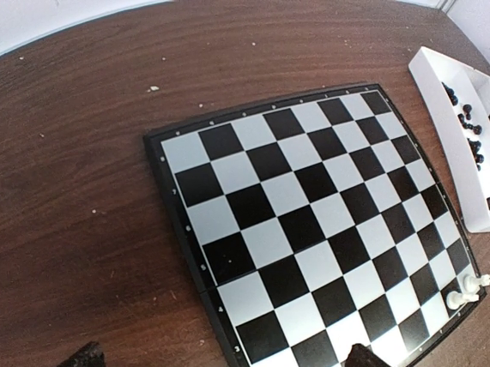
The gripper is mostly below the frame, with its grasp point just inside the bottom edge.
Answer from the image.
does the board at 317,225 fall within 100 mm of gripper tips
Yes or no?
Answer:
No
